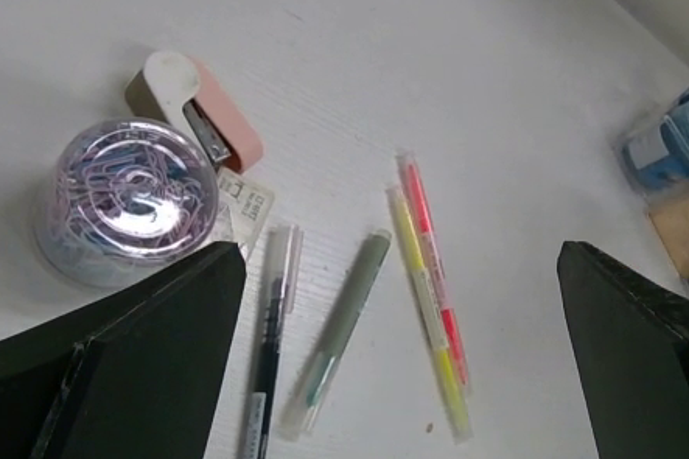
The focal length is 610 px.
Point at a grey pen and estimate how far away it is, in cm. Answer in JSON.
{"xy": [299, 419], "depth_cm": 28.4}
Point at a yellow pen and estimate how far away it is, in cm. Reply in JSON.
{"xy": [447, 380], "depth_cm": 34.9}
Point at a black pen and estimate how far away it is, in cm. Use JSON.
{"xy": [285, 241], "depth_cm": 30.6}
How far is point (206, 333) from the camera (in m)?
0.124
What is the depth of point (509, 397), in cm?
38.3
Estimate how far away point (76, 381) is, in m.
0.078
